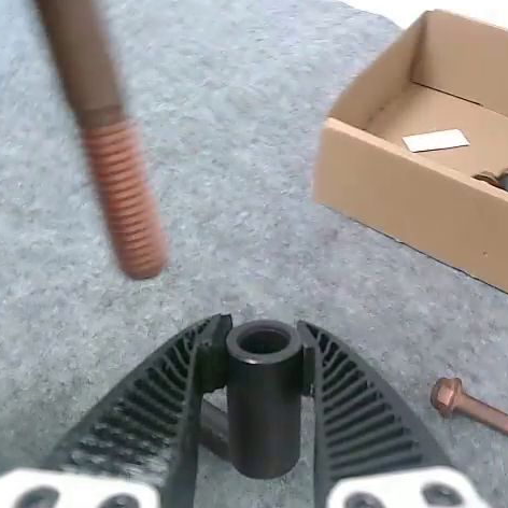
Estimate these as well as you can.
I'd like to know the width of the black sleeve. Use inches. Format: JSON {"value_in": 0.8}
Estimate the physical length of the black sleeve from the picture. Use inches. Format: JSON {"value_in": 1.7}
